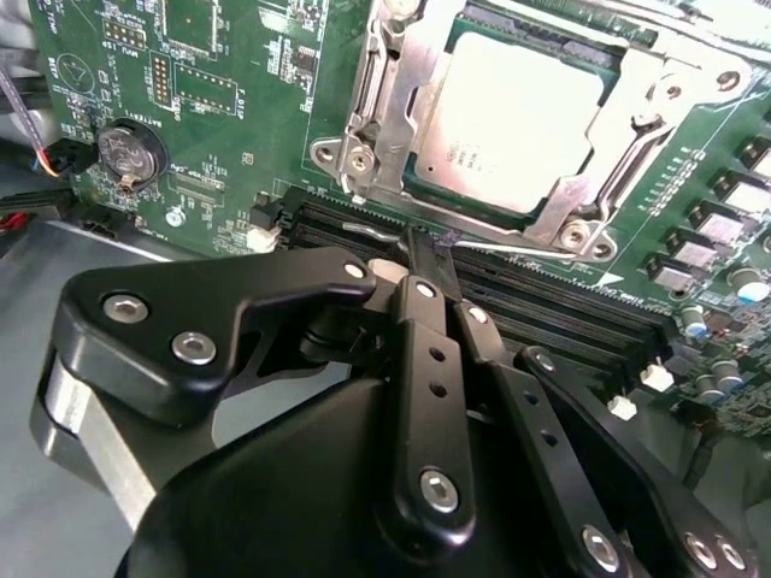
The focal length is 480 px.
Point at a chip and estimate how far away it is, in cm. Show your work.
Location: (518, 114)
Edges: (435, 101), (586, 153)
Size in pixels = √((586 − 435)² + (153 − 101)²) = 160 px
Real size ≈ 4.3 cm
Distance = focal length × real size ÷ size in pixels = 480 × 4.3 ÷ 160 = 12.9 cm
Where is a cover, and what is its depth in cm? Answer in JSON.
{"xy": [387, 107], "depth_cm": 13.1}
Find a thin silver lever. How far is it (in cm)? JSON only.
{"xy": [506, 245], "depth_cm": 16.0}
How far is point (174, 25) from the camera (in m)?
0.136
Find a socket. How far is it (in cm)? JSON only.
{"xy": [417, 181], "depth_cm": 14.7}
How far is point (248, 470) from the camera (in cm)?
6.1
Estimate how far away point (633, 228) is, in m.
0.147
